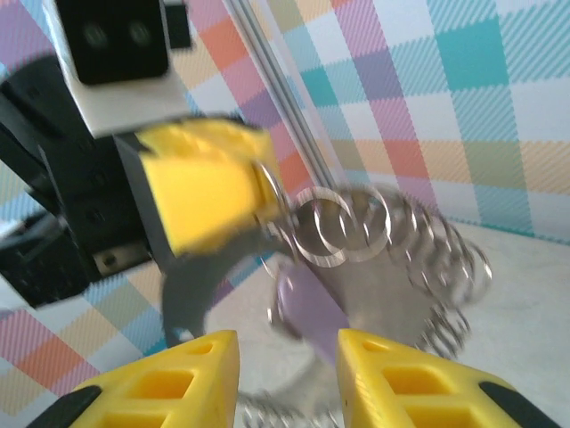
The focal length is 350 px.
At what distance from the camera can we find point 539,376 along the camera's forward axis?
40.4 cm

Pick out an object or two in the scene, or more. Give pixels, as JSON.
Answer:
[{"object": "blurred lilac key", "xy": [307, 299]}]

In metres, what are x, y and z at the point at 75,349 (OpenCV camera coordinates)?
(-0.437, 0.284, 0.737)

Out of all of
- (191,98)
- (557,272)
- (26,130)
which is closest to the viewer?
(26,130)

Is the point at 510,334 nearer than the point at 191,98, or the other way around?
the point at 510,334

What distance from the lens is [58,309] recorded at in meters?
0.71

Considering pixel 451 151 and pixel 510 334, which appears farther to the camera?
pixel 451 151

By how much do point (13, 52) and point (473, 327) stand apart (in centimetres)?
86.7

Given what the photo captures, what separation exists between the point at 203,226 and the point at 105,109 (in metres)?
0.09

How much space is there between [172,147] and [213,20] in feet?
2.50

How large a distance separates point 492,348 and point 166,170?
502 millimetres

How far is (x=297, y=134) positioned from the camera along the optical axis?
0.92 meters

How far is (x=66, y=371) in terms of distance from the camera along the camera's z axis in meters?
0.74

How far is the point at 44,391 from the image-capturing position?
2.374ft

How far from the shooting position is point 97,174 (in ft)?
0.50

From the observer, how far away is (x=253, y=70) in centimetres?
83.3

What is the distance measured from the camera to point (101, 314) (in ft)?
2.47

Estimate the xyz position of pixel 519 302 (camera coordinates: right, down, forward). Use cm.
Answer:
(33.5, 12.3, 48.6)
